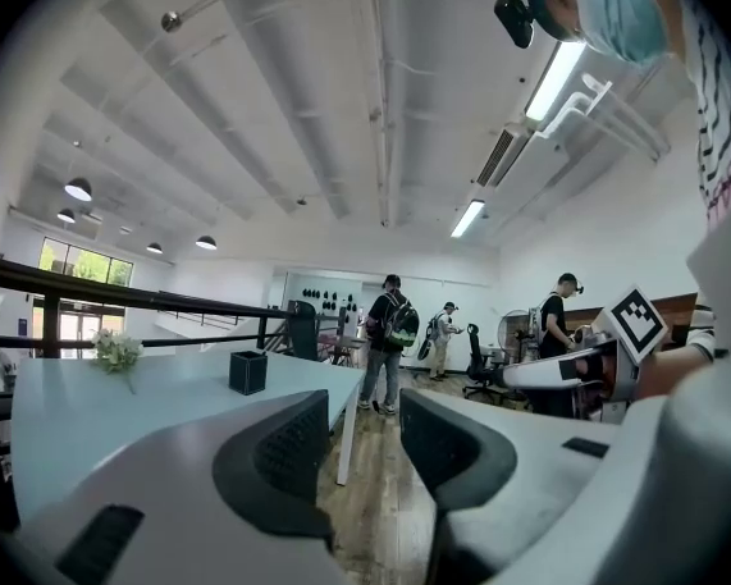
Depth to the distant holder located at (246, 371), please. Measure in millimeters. 544 mm
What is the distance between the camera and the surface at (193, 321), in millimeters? 5373 mm
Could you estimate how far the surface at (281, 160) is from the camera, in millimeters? 3361 mm
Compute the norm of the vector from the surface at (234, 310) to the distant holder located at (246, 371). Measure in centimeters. 84.9 cm
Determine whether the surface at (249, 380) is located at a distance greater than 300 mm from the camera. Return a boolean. true
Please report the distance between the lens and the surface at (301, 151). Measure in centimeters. 282.8 cm
